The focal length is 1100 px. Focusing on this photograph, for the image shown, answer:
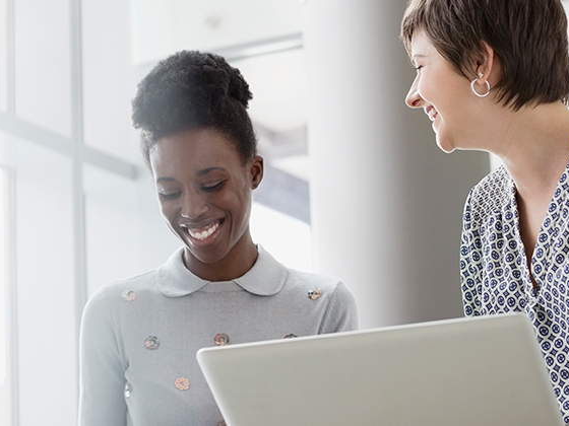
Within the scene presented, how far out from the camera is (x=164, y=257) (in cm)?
255

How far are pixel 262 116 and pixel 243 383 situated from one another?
2778 millimetres

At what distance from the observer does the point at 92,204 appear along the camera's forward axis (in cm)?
254

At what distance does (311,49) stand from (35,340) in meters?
0.95

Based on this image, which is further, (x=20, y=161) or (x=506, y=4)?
(x=20, y=161)

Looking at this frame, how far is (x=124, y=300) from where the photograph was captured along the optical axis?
167 centimetres

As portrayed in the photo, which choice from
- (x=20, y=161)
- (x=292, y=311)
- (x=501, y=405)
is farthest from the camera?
(x=20, y=161)

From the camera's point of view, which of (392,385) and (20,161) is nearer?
(392,385)

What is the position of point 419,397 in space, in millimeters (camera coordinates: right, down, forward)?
(124, 170, 1013)

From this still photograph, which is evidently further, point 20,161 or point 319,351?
point 20,161

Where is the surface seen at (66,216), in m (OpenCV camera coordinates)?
(-0.48, 0.01, 2.47)

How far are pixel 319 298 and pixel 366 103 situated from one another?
978 millimetres

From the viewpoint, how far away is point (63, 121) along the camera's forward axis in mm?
2506

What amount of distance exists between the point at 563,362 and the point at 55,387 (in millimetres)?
1328

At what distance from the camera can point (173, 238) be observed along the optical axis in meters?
2.59

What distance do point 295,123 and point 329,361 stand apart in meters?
3.23

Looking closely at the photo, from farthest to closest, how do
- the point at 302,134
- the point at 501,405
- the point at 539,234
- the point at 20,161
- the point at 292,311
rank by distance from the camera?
the point at 302,134, the point at 20,161, the point at 292,311, the point at 539,234, the point at 501,405

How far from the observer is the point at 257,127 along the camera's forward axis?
182cm

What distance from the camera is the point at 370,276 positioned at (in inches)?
99.7

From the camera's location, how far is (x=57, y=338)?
8.00 feet

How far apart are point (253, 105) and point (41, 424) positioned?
2.87ft

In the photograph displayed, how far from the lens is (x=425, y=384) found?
39.7 inches

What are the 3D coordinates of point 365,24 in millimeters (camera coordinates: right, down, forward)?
(188, -439, 2564)
